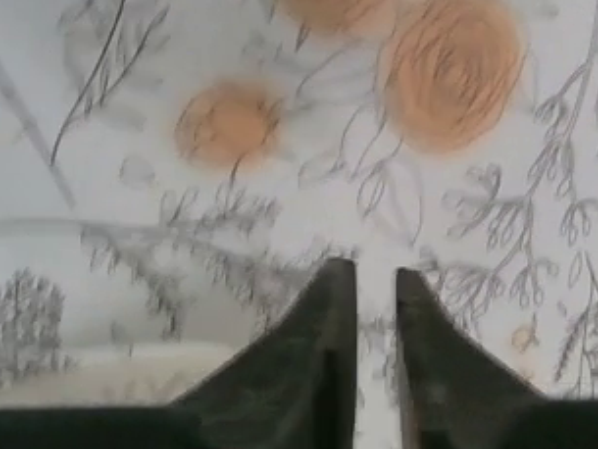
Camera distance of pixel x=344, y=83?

6.6 in

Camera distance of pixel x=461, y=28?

6.9 in

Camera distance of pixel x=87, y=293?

6.5 in

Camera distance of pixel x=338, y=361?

4.6 in

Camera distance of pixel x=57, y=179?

6.0 in

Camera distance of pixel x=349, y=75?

6.6 in

